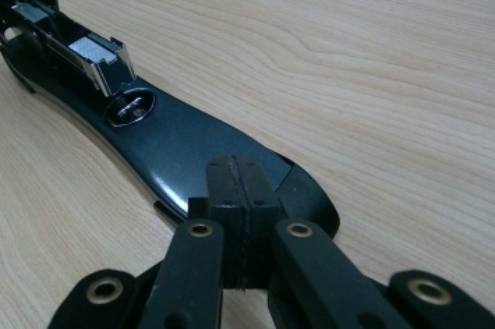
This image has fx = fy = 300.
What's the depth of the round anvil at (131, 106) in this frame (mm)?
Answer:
Roughly 153 mm
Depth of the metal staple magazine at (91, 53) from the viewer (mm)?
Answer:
Roughly 139 mm
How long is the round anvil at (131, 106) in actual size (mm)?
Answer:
Roughly 27 mm
